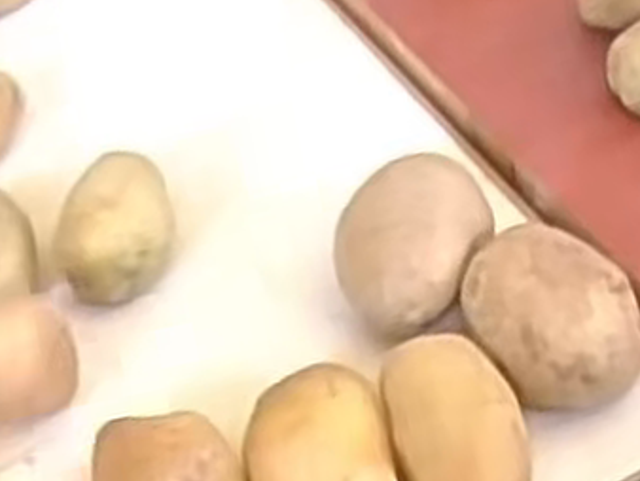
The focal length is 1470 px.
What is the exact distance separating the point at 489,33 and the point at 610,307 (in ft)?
0.690

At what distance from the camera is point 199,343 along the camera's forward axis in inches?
24.32

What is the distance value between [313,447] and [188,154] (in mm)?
234

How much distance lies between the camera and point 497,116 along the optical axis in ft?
2.231

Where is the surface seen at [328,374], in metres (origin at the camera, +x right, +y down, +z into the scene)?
(0.003, 0.049, 0.540)

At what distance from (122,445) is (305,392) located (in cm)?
6.9

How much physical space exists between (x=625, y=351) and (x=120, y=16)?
0.363 metres

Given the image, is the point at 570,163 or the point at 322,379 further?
the point at 570,163

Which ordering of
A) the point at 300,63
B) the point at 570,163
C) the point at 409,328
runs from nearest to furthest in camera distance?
the point at 409,328, the point at 570,163, the point at 300,63

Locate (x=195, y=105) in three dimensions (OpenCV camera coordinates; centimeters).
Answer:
(-6.2, -6.8, 73.7)

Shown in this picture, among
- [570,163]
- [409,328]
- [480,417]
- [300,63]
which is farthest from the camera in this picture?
[300,63]

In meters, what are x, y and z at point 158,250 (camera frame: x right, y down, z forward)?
(-0.069, 0.004, 0.629)

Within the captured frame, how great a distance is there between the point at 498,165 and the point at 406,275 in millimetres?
113

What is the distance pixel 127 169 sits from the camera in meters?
0.639

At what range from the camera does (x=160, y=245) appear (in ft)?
2.063

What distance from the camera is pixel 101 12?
0.788 meters

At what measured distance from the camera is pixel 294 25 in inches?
29.83

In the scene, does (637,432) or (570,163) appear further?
(570,163)

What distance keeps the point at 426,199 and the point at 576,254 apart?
0.213ft

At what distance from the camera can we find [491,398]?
0.528 metres

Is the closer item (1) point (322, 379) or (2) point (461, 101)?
(1) point (322, 379)

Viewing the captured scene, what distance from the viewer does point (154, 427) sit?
21.25 inches

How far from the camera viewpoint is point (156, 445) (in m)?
0.528
